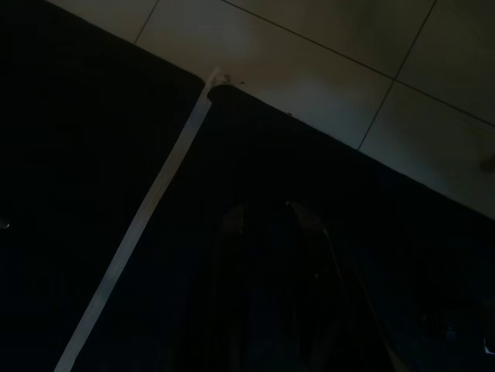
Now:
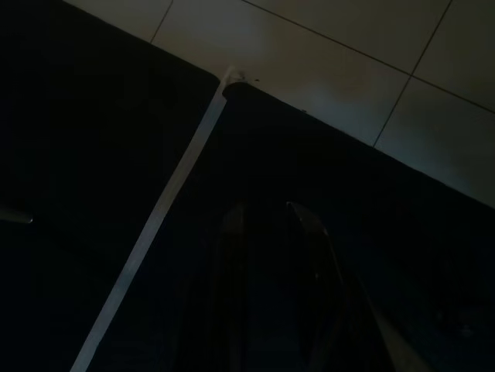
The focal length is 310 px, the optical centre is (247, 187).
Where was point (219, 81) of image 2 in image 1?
[204, 83]
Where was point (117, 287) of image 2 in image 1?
[98, 293]
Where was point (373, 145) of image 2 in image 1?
[358, 148]
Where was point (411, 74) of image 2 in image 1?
[395, 78]
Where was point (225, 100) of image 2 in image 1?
[210, 102]
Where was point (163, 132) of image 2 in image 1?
[147, 135]
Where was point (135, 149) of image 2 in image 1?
[118, 151]
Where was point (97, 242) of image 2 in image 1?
[77, 248]
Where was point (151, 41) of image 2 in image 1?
[135, 42]
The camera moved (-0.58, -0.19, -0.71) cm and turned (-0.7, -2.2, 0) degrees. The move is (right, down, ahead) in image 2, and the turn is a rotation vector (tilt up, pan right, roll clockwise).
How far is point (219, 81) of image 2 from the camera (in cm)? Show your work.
Same point in image 1: (204, 83)
Lens distortion: small
Without the rotation = (204, 83) rotated by (0.7, 2.2, 0) degrees = (216, 79)
Disparity in x = 216 - 219 = -3 px, too small to triangulate
Depth by eye ~ 71.2 cm
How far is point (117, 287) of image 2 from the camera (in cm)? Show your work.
Same point in image 1: (98, 293)
Lens distortion: small
Without the rotation = (98, 293) rotated by (0.7, 2.2, 0) degrees = (113, 287)
Disparity in x = 113 - 117 = -4 px, too small to triangulate
Depth by eye ~ 70.2 cm
